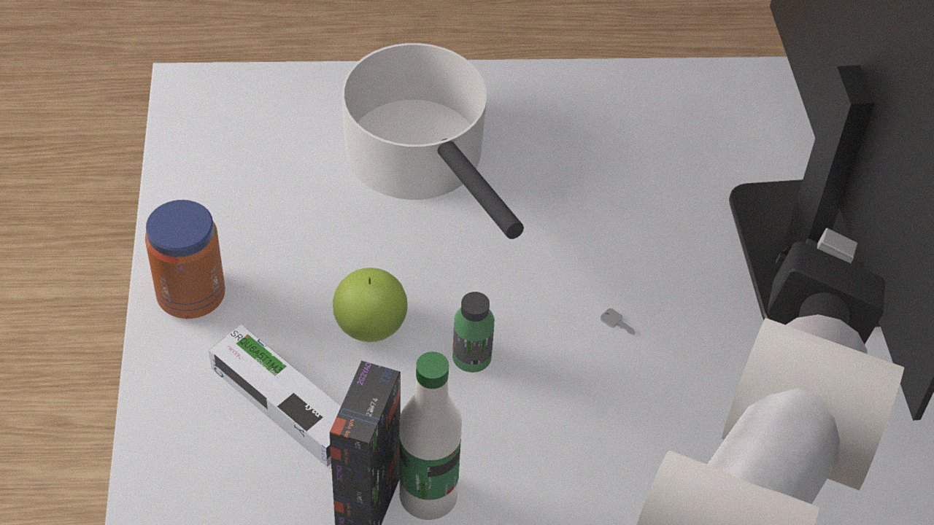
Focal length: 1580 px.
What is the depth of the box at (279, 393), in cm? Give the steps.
Actual size: about 5.6 cm
Edge pixels: (264, 412), (298, 372)
Apparent size = sqrt((298 - 264)^2 + (412 - 372)^2) = 52 px
Depth = focal length * actual size / apparent size = 1580 * 5.6 / 52 = 170.2 cm
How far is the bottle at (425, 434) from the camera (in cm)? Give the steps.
Actual size: about 5.8 cm
Edge pixels: (399, 434), (460, 436)
Apparent size = sqrt((460 - 399)^2 + (436 - 434)^2) = 61 px
Depth = focal length * actual size / apparent size = 1580 * 5.8 / 61 = 150.2 cm
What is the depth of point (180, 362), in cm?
171.5
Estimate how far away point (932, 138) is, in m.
1.470
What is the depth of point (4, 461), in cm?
248.5
